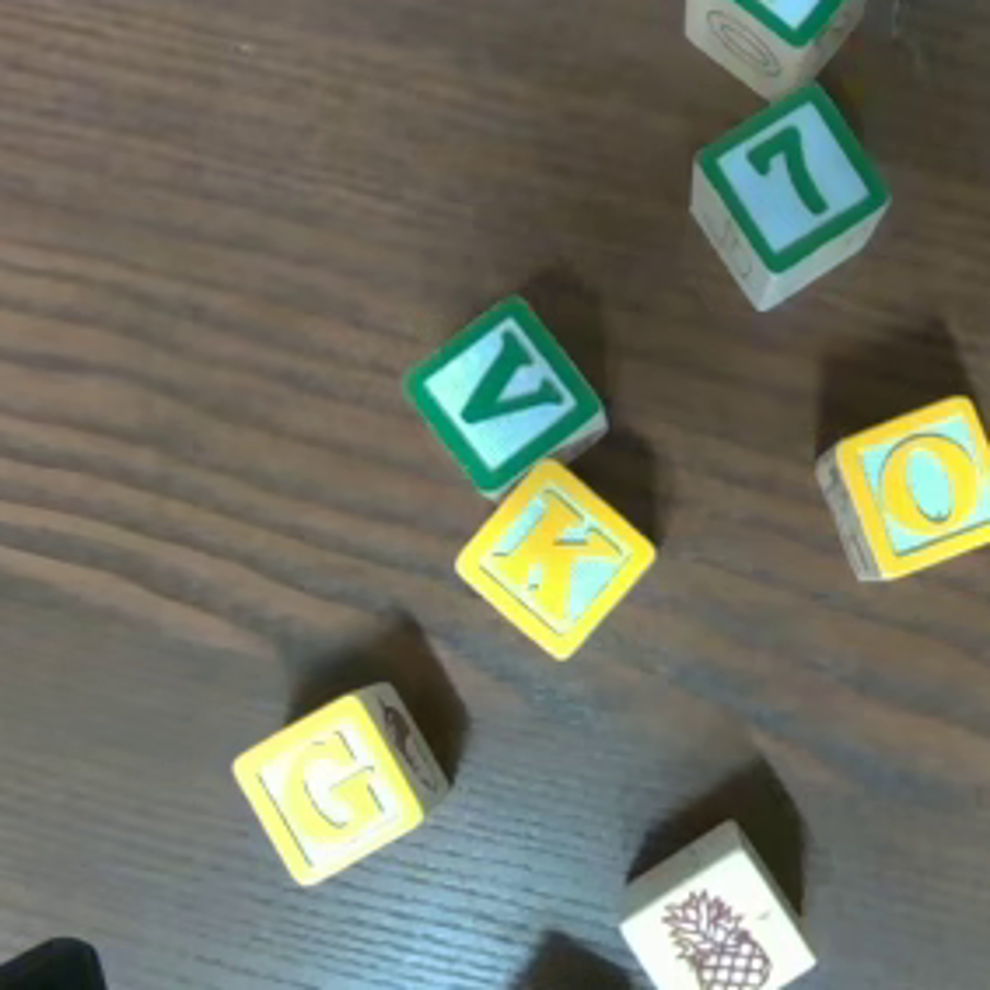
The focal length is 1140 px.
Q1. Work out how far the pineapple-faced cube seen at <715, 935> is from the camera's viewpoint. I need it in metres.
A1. 0.228 m

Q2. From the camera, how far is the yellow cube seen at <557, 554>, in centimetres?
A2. 22.8 cm

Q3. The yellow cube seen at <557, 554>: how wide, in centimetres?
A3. 3.0 cm

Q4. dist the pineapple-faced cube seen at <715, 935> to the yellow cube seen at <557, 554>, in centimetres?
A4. 8.3 cm

